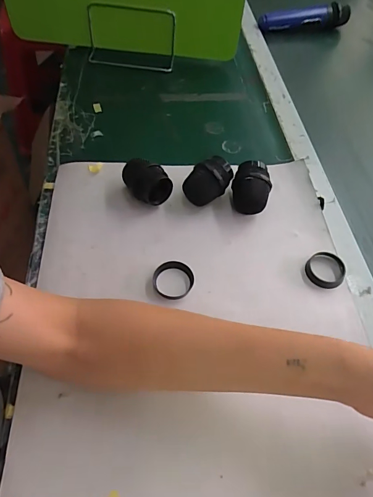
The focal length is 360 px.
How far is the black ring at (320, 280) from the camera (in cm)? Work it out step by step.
Edge pixels: (304, 270), (345, 270)
Real size ≈ 4.7 cm
Apparent size = 345 − 304 = 41 px
Depth = focal length × real size / apparent size = 360 × 4.7 / 41 = 41.3 cm
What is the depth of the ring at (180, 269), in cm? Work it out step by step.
Edge pixels: (152, 280), (194, 280)
Real size ≈ 4.6 cm
Apparent size = 194 − 152 = 42 px
Depth = focal length × real size / apparent size = 360 × 4.6 / 42 = 39.4 cm
